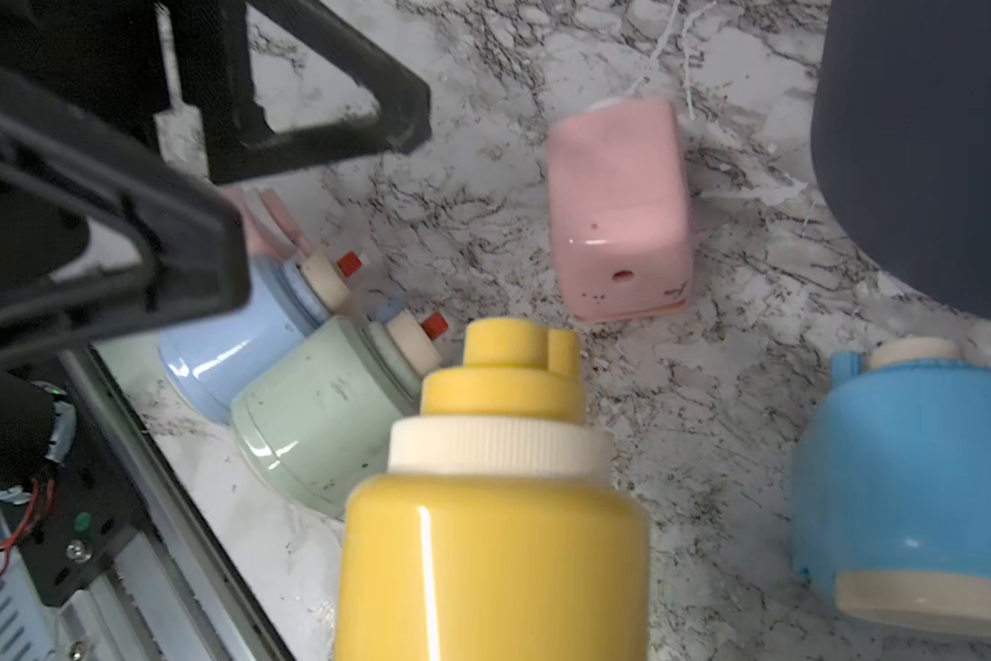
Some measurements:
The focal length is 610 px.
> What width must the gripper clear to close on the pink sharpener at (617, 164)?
About 52 millimetres
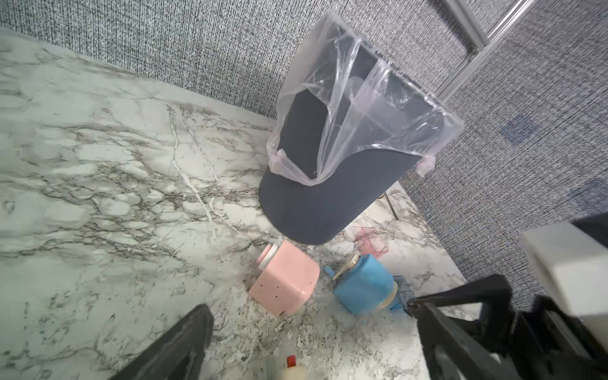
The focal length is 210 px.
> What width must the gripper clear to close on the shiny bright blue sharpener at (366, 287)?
About 91 millimetres
